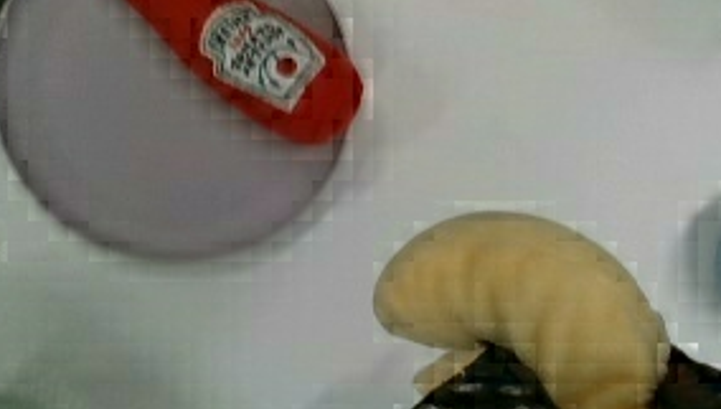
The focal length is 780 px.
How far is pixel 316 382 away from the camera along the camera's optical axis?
0.545m

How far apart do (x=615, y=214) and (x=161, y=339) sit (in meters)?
0.328

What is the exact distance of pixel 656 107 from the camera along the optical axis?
1.749ft

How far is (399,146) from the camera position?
0.545m

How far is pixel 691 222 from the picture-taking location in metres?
0.529

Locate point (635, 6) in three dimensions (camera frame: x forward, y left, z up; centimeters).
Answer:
(53.3, -19.0, 13.7)

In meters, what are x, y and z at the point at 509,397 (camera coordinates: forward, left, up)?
(0.132, -0.025, -0.033)

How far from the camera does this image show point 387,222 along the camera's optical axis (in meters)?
0.543

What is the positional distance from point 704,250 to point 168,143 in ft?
1.215

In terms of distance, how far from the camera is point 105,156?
0.533 m

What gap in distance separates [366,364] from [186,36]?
0.245 m

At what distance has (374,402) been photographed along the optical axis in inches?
21.32

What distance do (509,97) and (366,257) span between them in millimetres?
149

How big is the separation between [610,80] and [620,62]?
0.014 m

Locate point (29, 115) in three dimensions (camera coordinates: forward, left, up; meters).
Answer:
(0.534, 0.213, 0.057)

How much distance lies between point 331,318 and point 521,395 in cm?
42.0

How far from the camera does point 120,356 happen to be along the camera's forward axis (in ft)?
1.825

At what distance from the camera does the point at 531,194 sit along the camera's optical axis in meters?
0.541
